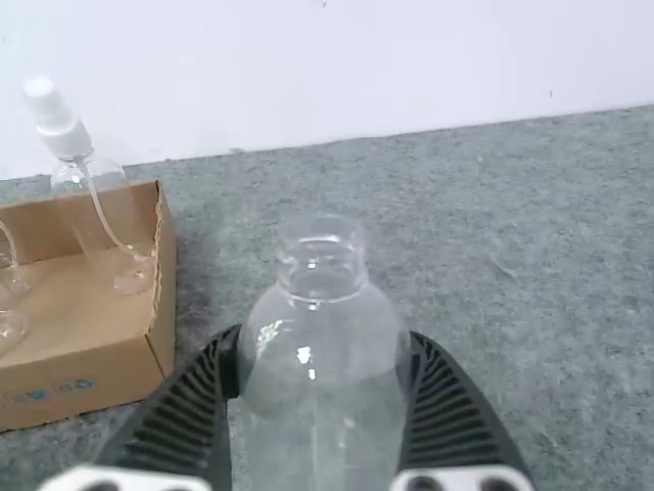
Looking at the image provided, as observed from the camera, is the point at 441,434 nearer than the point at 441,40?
Yes

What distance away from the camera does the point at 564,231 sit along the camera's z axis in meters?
0.429

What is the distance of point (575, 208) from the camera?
454mm

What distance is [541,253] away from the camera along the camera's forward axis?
15.92 inches

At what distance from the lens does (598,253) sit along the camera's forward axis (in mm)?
406

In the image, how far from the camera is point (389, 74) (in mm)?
520

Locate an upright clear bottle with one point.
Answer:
[322,326]

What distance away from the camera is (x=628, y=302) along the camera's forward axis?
36.4 cm

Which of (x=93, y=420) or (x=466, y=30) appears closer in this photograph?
(x=93, y=420)

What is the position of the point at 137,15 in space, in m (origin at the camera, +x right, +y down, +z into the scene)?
(-0.185, -0.215, 0.431)

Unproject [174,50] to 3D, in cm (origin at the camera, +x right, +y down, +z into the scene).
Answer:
(-16.0, -19.3, 45.6)

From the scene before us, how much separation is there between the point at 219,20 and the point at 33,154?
0.252 meters

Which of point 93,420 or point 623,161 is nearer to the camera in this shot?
point 93,420

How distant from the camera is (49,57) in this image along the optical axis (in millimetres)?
440

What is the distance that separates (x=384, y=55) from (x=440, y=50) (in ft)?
0.211

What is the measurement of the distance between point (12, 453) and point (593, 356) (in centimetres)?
37.8

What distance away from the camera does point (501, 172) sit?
498 mm

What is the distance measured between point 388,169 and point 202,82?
0.216 meters

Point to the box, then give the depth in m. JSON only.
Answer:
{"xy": [81, 306], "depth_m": 0.366}
